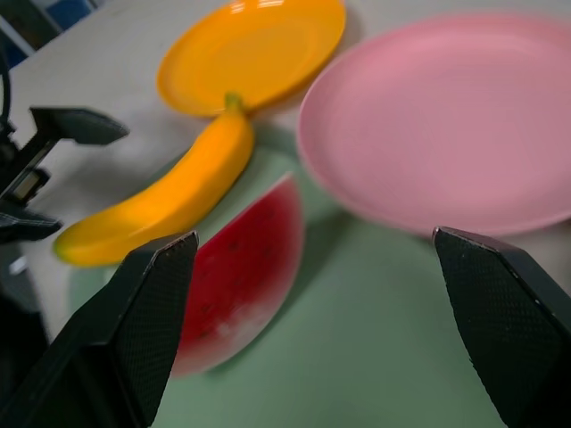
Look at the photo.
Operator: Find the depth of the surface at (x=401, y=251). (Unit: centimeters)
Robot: It's 19.9 cm away.
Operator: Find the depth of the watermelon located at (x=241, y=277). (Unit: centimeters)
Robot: It's 18.5 cm away.
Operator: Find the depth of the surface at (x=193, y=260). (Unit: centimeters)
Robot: It's 9.9 cm away.
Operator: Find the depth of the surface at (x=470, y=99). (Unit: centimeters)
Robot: It's 23.9 cm away.
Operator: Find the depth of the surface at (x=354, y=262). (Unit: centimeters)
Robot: It's 20.6 cm away.
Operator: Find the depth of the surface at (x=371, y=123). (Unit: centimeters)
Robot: It's 25.5 cm away.
